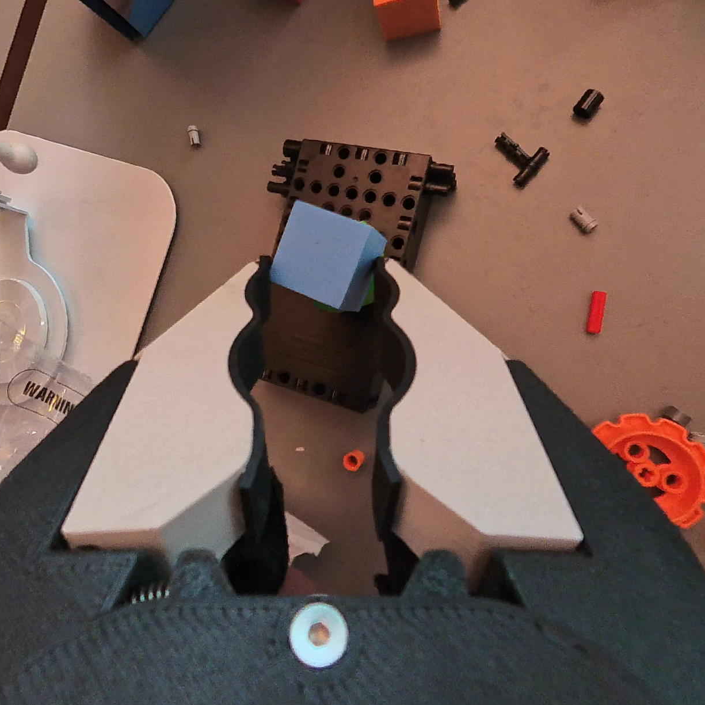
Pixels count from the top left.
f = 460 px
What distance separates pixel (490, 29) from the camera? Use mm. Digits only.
192
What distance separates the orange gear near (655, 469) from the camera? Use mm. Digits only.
170
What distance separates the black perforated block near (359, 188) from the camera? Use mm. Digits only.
184
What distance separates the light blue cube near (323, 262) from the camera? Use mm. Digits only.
134
